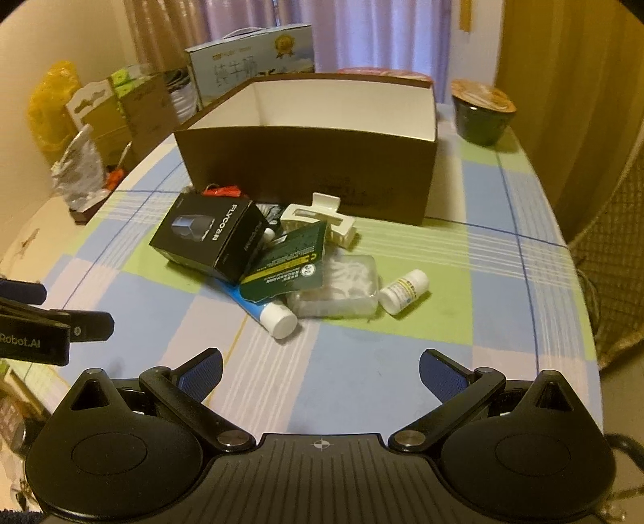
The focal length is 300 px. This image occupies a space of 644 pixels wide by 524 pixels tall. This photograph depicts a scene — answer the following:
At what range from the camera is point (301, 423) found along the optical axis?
0.229 m

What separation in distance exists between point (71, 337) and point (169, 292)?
0.165m

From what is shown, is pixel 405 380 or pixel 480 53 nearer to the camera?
pixel 405 380

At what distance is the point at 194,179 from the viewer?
409 mm

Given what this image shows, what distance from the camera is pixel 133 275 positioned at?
0.348 meters

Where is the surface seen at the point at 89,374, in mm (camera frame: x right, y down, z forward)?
(-70, 29, 68)

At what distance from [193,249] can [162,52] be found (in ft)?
6.434

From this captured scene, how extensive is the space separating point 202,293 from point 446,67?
4.766 ft

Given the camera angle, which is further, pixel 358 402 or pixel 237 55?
pixel 237 55

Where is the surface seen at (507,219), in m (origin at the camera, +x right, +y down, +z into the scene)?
(0.261, -0.083, 0.358)

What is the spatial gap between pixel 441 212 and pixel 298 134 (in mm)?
210

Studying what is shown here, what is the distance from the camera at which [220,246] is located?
0.275 metres

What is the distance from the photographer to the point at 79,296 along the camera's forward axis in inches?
13.15

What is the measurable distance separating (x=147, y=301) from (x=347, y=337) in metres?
0.239

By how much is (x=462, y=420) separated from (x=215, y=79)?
0.666 meters

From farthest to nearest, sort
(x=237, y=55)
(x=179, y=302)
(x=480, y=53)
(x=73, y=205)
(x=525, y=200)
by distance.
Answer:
(x=73, y=205)
(x=480, y=53)
(x=237, y=55)
(x=525, y=200)
(x=179, y=302)

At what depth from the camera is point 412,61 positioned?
3.666 feet

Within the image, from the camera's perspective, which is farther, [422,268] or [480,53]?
[480,53]

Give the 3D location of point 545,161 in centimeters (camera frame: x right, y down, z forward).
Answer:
(63.2, -32.9, 62.4)

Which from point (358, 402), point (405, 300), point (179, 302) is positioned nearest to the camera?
point (358, 402)

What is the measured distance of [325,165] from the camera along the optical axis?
33.0 centimetres

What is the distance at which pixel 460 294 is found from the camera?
11.63 inches

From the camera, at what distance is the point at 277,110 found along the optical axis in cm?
52.9
